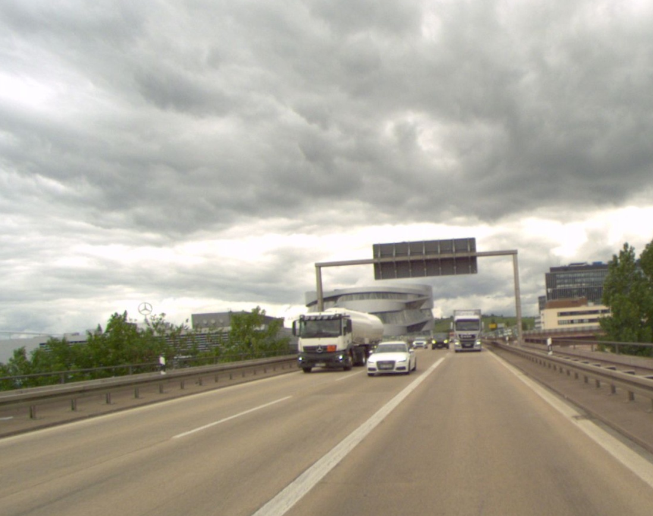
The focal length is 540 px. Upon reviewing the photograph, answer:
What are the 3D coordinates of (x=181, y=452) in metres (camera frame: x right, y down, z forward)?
(-2.24, 3.19, 9.32)

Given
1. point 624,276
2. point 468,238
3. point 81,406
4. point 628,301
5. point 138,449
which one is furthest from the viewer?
point 468,238

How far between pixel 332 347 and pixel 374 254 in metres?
17.2

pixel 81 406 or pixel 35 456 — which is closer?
pixel 35 456

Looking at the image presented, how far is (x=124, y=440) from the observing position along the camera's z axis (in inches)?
444

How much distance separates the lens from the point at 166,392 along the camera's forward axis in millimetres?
20869

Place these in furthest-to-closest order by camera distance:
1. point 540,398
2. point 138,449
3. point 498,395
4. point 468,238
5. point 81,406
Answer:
1. point 468,238
2. point 81,406
3. point 498,395
4. point 540,398
5. point 138,449

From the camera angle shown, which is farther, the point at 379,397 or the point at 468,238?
the point at 468,238

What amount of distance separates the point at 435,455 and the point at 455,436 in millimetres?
1427

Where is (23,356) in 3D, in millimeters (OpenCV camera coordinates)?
(-15590, 5647, 33883)

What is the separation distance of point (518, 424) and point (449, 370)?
16.1m

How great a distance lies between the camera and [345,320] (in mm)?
27470

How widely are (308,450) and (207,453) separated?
164 cm

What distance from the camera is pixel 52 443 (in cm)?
1179

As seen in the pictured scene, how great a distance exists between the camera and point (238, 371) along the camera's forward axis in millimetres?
24111

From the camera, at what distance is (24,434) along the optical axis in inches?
503

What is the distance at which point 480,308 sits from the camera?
50.3 m

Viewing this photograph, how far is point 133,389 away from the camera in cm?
1738

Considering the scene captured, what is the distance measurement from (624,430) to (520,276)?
3367cm

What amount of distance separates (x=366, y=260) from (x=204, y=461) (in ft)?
113

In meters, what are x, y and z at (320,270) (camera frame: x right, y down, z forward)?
(0.02, 1.05, 43.31)

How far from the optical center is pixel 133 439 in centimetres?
1127

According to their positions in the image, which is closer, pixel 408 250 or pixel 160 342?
pixel 160 342
